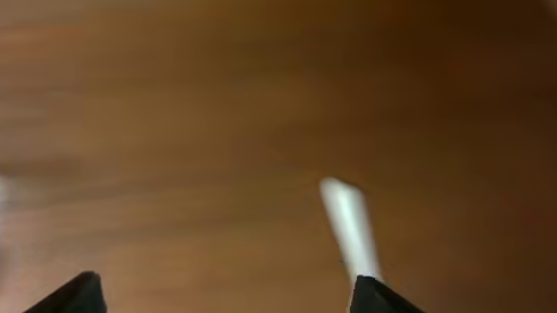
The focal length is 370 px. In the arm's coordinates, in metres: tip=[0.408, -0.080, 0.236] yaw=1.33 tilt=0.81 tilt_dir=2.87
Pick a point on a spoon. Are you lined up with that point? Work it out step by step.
Spoon: at (349, 226)
Where the gripper would land if it went straight down: (216, 300)
Offset right in the picture: about 0.124 m
Offset up in the picture: about 0.068 m
Picture right, in the arm's axes = (cos(yaw), sin(yaw)) = (cos(1.33), sin(1.33)) = (0.238, 0.971)
Picture up, in the arm's axes = (-sin(yaw), cos(yaw)) = (-0.971, 0.238)
Move = offset right * picture right + offset up * picture up = 0.124 * (0.238, 0.971) + 0.068 * (-0.971, 0.238) = (-0.037, 0.137) m
Target = tip + move = (0.408, -0.080) + (-0.037, 0.137) = (0.371, 0.057) m
Distance to move = sqrt((-0.037)^2 + 0.137^2) = 0.142 m
Lined up (within 0.02 m)? 0.142 >= 0.02, so no
